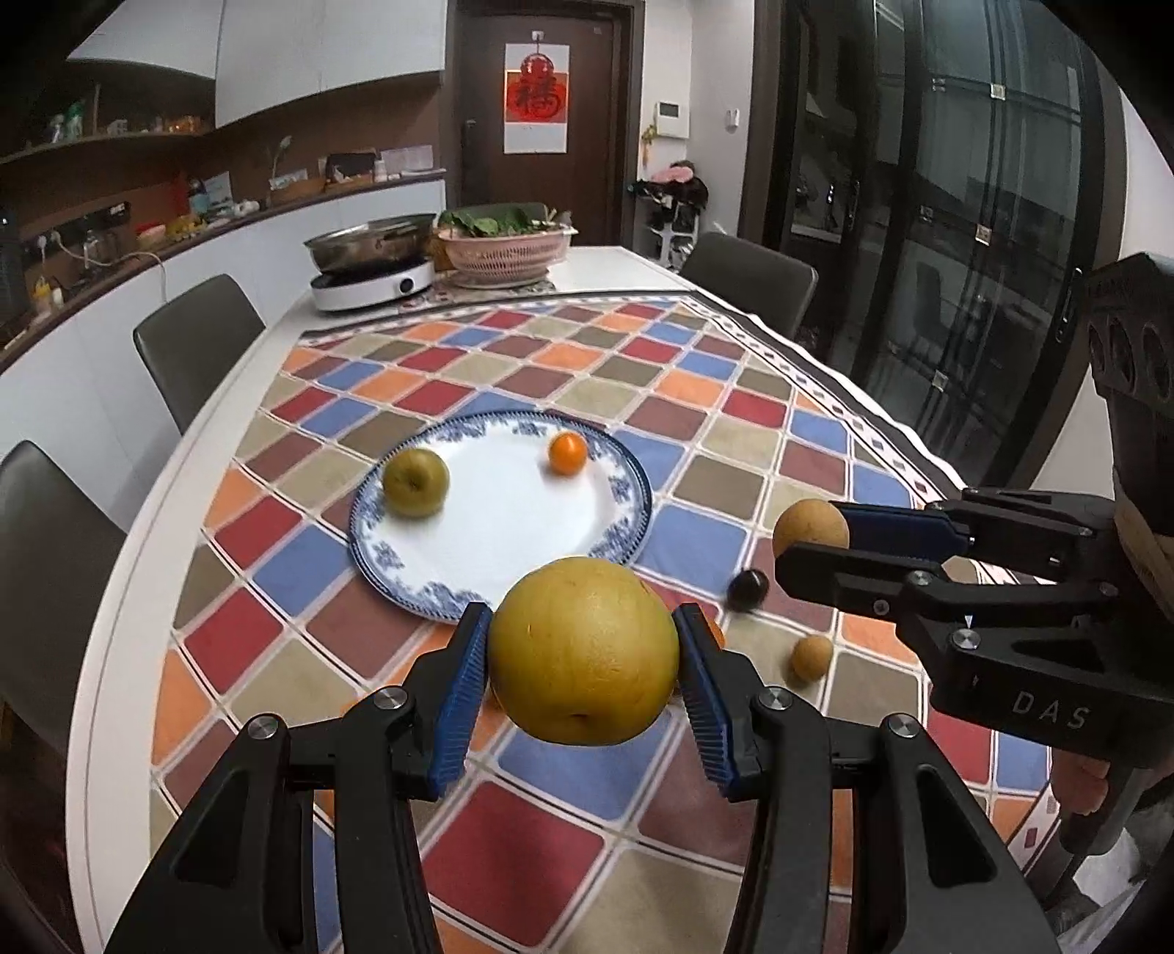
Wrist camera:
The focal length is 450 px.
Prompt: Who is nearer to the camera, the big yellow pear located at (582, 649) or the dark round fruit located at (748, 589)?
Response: the big yellow pear

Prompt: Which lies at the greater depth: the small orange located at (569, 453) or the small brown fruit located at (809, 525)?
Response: the small orange

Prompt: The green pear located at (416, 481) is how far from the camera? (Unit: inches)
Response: 11.5 inches

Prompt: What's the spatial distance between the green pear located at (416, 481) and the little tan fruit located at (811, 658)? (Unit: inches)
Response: 10.6 inches

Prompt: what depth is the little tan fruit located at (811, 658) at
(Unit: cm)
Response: 21.5 centimeters

